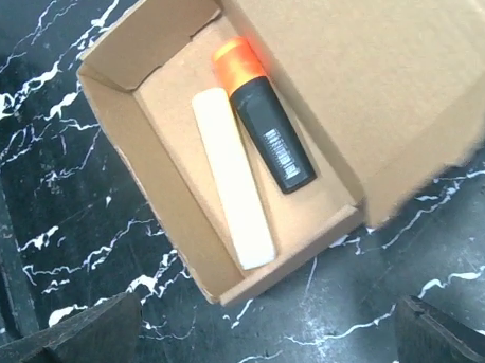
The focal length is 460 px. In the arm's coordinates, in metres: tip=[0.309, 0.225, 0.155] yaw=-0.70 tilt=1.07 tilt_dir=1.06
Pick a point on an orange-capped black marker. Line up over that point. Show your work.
Orange-capped black marker: at (241, 75)
Where the gripper would land: (347, 313)
Error right in the picture ≈ -0.057 m
Error up in the picture ≈ 0.150 m
Picture right, in the arm's axes = (cos(yaw), sin(yaw)) = (cos(-0.70), sin(-0.70)) = (0.765, -0.644)
Picture up, in the arm's axes = (-sin(yaw), cos(yaw)) = (0.644, 0.765)
Move = error right × picture right + error up × picture up = -0.057 × (0.765, -0.644) + 0.150 × (0.644, 0.765) = (0.053, 0.151) m
New position = tip + move = (0.309, 0.225) + (0.053, 0.151) = (0.362, 0.376) m
Length of the move = √(0.053² + 0.151²) = 0.160 m
Lined up before moving (within 0.02 m)? 0.160 ≥ 0.02, so no
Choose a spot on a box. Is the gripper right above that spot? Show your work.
Box: at (384, 62)
Where the gripper would land: (347, 313)
Error right in the picture ≈ 0.038 m
Error up in the picture ≈ 0.107 m
Picture right, in the arm's axes = (cos(yaw), sin(yaw)) = (cos(-0.70), sin(-0.70)) = (0.765, -0.644)
Picture up, in the arm's axes = (-sin(yaw), cos(yaw)) = (0.644, 0.765)
Move = error right × picture right + error up × picture up = 0.038 × (0.765, -0.644) + 0.107 × (0.644, 0.765) = (0.098, 0.057) m
New position = tip + move = (0.309, 0.225) + (0.098, 0.057) = (0.407, 0.282) m
Length of the move = √(0.098² + 0.057²) = 0.113 m
Lined up (within 0.02 m)? 0.113 ≥ 0.02, so no
